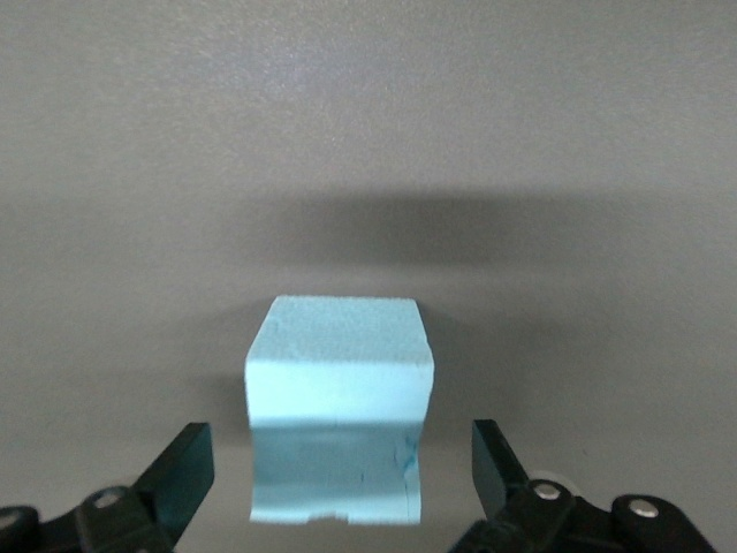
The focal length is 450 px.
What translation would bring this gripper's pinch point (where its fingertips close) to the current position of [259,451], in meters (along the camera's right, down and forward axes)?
(-0.024, -0.010, -0.027)

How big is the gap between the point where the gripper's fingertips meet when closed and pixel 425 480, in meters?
0.067

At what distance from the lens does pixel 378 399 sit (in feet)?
0.432

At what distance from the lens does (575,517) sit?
0.327 feet

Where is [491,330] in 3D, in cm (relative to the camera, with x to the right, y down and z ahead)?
(5.0, 2.1, 18.9)

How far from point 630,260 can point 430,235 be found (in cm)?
8.3

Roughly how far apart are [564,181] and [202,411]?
0.181m

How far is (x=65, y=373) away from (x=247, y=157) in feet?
0.411

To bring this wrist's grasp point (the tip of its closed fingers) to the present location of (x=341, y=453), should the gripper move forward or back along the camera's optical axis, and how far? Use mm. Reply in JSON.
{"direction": "back", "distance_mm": 27}

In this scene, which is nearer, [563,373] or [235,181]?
[235,181]

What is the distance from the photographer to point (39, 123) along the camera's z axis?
0.539 feet

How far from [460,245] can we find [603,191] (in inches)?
2.35

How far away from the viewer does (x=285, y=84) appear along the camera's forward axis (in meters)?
0.162

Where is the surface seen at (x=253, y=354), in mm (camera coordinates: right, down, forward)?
(-35, 22, 133)

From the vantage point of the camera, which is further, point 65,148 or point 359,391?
point 65,148

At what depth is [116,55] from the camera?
15.8 centimetres

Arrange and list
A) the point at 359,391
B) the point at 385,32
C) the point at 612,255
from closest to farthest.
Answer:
the point at 359,391 → the point at 385,32 → the point at 612,255

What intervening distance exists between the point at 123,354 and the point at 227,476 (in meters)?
0.074

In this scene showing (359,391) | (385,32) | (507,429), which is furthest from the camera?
(507,429)

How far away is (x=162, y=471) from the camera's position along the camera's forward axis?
0.120m

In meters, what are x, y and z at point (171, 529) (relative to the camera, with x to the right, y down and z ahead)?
(-0.055, 0.068, 0.121)

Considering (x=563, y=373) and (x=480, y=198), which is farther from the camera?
(x=563, y=373)

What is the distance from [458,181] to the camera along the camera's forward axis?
17.2cm

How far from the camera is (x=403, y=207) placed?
0.174 metres

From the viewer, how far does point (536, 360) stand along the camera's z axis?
0.635ft

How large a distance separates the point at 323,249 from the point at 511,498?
0.111 m

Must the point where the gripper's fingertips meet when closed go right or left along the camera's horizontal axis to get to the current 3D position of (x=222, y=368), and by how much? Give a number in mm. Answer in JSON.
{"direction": "left", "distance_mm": 54}
